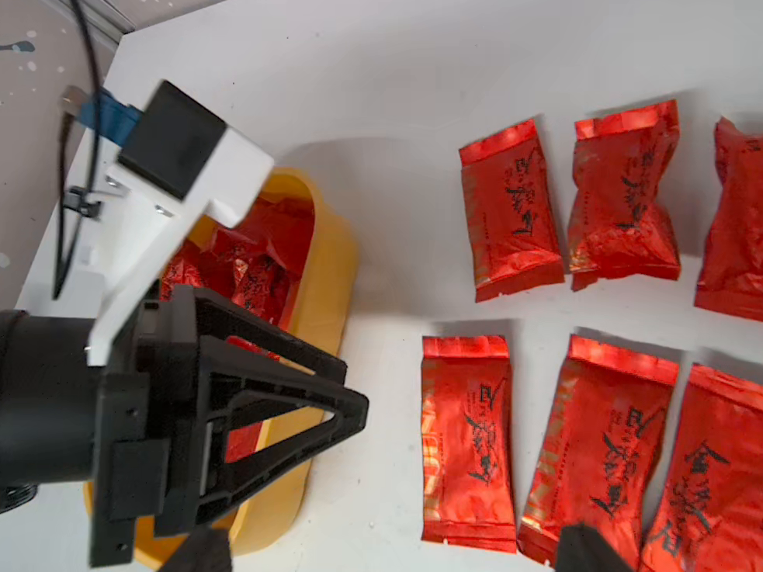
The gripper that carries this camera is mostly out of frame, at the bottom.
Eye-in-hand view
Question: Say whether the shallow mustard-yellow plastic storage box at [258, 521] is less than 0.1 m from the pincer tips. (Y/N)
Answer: N

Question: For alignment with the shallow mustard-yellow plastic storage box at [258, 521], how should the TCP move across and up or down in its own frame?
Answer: left by 0.075 m, down by 0.175 m

